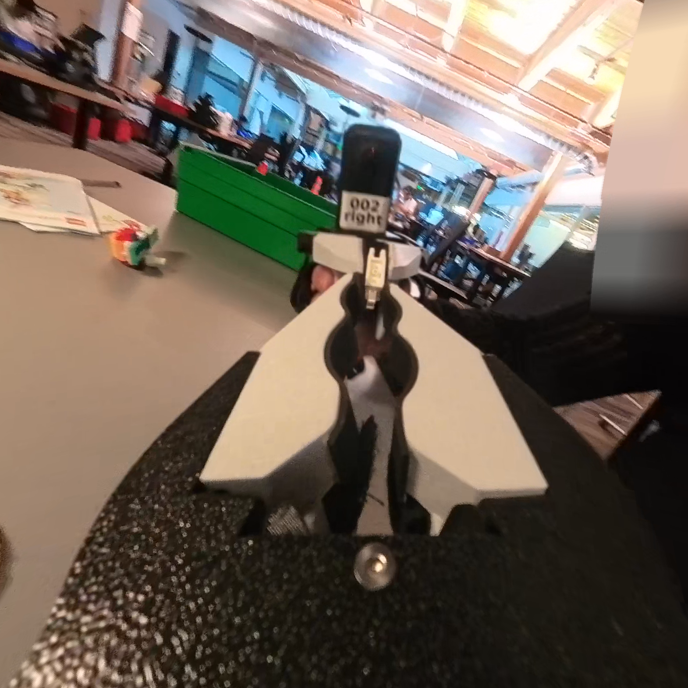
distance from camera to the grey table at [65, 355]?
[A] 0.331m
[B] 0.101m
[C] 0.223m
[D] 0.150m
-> C
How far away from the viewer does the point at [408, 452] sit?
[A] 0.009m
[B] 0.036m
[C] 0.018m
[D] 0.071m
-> D
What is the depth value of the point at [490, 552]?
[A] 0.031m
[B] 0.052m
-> B
